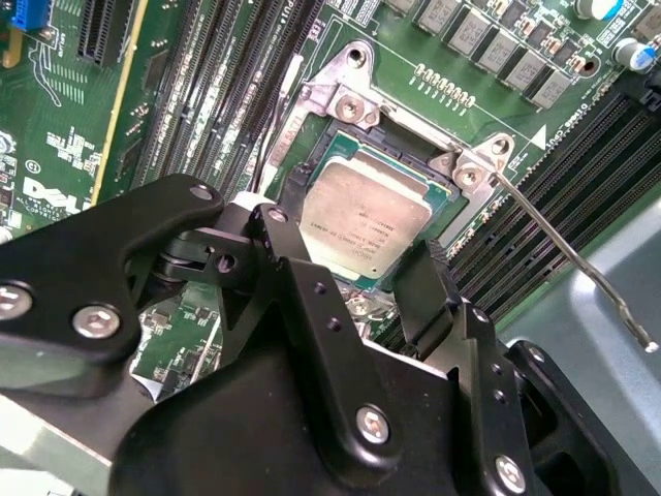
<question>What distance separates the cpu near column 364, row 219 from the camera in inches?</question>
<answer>5.7 inches</answer>
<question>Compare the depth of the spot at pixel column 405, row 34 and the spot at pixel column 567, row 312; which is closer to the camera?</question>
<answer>The spot at pixel column 405, row 34</answer>
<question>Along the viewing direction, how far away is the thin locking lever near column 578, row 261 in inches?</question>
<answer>3.9 inches</answer>
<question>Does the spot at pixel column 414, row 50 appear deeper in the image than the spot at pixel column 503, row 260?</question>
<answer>No</answer>
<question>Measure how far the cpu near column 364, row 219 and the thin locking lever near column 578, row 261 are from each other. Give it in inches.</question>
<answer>2.7 inches</answer>
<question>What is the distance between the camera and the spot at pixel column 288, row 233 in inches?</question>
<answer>4.3 inches</answer>
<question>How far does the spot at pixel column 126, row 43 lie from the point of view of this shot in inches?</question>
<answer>4.8 inches</answer>
